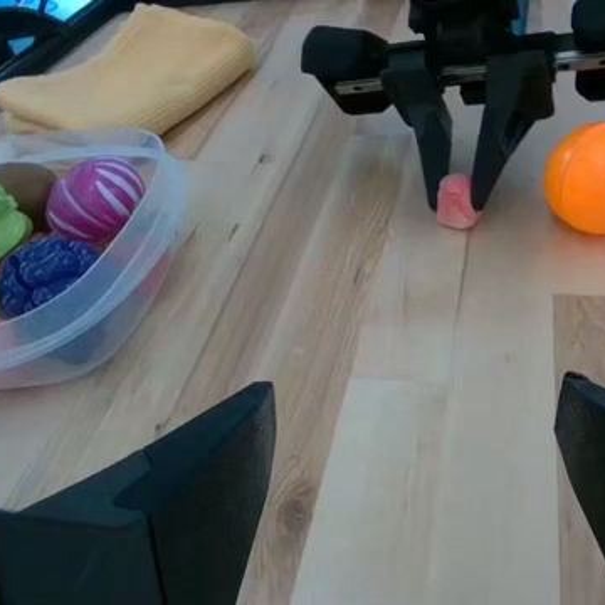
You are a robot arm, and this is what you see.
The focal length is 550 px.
(1) To spot the orange toy fruit seen at (604, 162) near the end of an edge-to-edge sweep of the photo, should the sweep begin at the right or left edge?
[A] left [B] right
Solution: A
(2) Where should a highlight box go to cover the orange toy fruit seen at (604, 162), left or right?
[A] right [B] left
Solution: A
